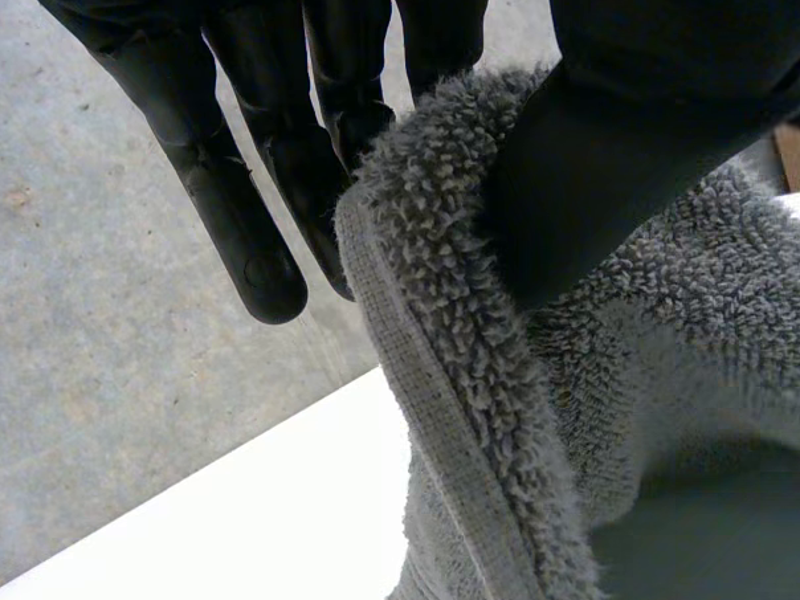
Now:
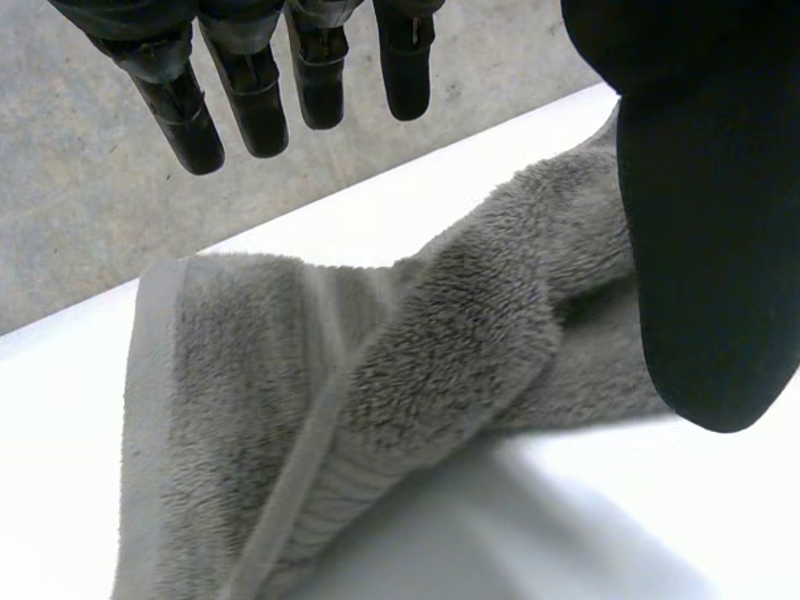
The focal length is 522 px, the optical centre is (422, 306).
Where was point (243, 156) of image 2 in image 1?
[245, 373]
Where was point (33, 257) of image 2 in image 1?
[45, 497]
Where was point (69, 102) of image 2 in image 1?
[88, 349]
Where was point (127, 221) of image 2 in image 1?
[137, 449]
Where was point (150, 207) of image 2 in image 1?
[158, 432]
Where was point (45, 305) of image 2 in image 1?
[53, 544]
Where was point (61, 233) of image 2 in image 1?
[73, 469]
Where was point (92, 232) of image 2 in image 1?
[102, 464]
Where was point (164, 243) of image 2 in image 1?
[172, 464]
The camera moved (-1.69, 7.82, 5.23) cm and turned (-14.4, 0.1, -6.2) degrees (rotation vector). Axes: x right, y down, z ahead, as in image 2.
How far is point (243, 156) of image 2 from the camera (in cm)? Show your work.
Match in image 1: (245, 373)
Lens distortion: small
Without the rotation = (245, 373) rotated by (14.4, -0.1, 6.2) degrees = (244, 222)
Shift in y = 222 - 156 = 66 px
Pixels from centre = 222 - 306 = -84 px
Depth = (focal length * move down - pixels from centre * move ahead) / shift = (522 * 7.82 - (-84) * 5.23) / 66 = (4082.04 - (-439.32)) / 66 = 4521.36 / 66 = 68.5 cm
